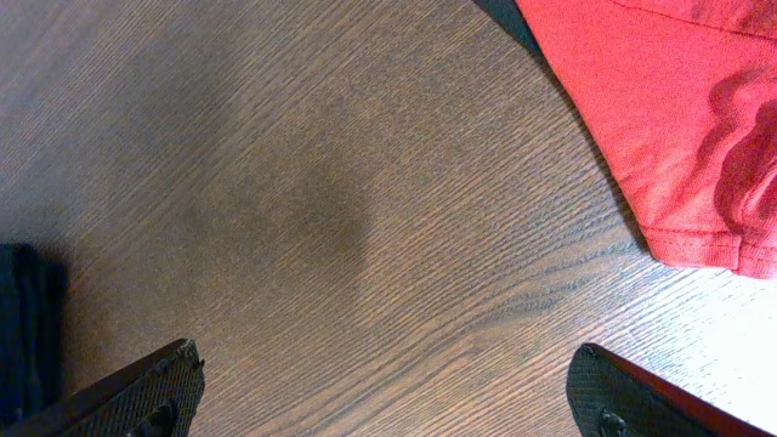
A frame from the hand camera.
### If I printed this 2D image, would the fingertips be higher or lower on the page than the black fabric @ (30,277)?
lower

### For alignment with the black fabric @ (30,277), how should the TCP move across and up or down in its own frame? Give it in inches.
left: 10.0 in / down: 3.3 in

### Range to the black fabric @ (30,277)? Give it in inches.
11.0 in

